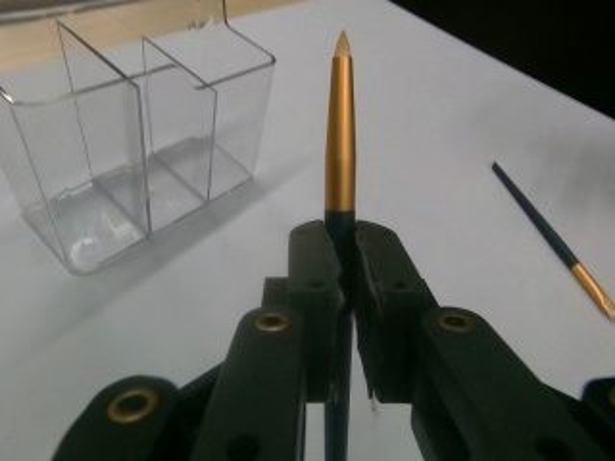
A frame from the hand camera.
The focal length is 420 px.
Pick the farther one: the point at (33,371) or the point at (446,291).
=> the point at (446,291)
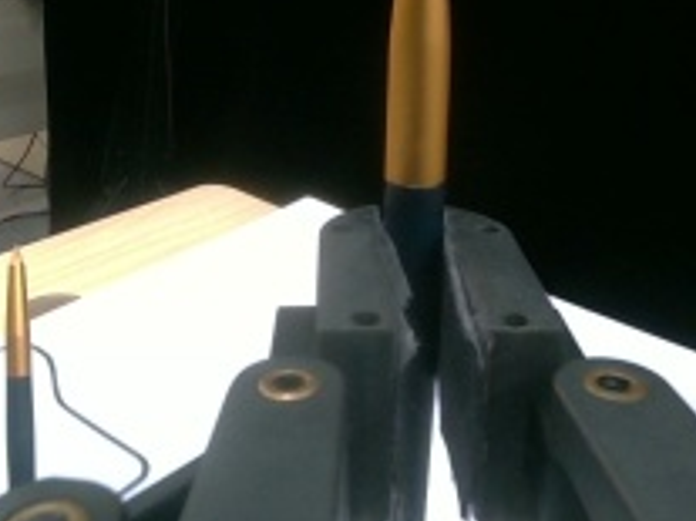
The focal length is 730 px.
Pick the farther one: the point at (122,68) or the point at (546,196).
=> the point at (122,68)
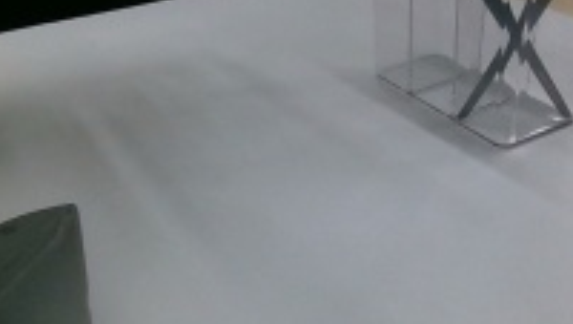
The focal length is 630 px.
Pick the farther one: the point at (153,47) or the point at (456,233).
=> the point at (153,47)
